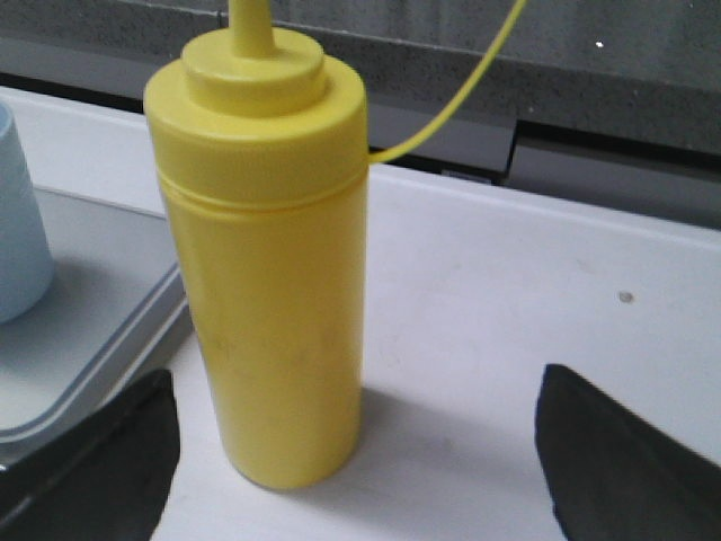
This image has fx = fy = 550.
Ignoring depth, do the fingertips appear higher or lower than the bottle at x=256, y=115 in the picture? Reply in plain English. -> In the picture, the fingertips appear lower than the bottle at x=256, y=115.
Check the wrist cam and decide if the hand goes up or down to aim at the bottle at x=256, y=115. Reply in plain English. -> Up, toward the bottle at x=256, y=115.
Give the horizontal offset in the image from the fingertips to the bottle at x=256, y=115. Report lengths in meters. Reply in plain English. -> Close to 0.028 m left.
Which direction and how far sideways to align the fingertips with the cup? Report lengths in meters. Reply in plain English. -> Just about 0.149 m left.
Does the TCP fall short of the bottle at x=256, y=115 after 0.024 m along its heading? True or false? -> True.
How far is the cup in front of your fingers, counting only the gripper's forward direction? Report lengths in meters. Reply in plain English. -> About 0.130 m, forward only.
